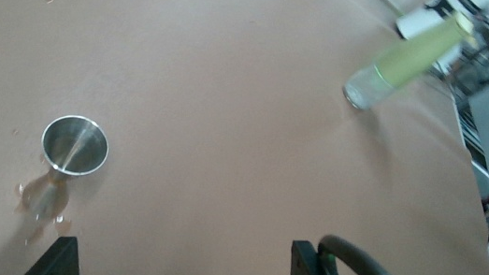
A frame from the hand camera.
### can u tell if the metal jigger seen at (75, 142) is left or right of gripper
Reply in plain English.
To grasp the metal jigger seen at (75, 142), the jaws have to slide left.

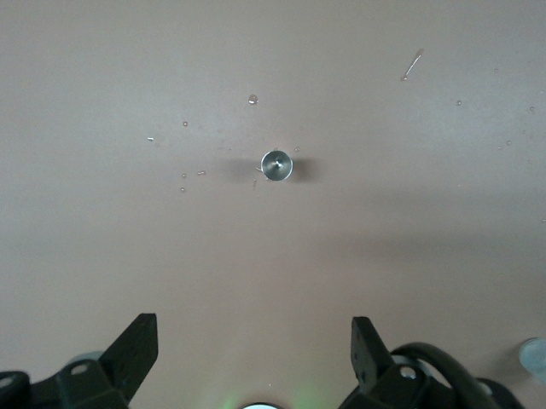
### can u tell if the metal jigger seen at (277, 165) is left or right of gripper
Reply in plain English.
To grasp the metal jigger seen at (277, 165), the jaws have to slide right.

